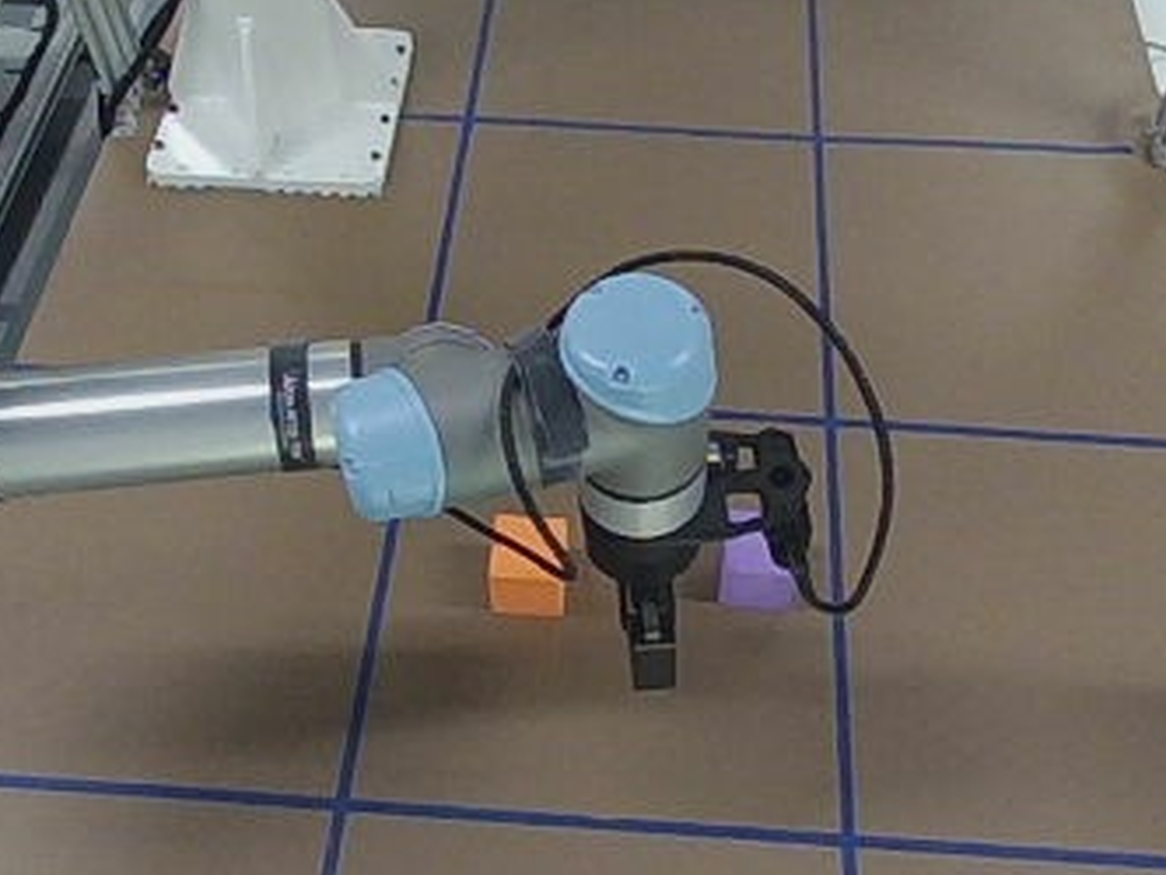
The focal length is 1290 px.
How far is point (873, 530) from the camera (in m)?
1.160
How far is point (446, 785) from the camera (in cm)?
102.8
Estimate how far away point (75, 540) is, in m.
1.152
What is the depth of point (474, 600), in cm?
111.8
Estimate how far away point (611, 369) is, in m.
0.618
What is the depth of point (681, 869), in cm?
98.9
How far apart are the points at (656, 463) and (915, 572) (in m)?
0.542
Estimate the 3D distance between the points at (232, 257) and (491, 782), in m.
0.637
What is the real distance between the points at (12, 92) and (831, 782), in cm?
224.9
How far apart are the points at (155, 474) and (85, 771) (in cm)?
40.8
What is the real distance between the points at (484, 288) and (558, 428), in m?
0.711
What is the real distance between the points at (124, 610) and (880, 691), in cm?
64.8
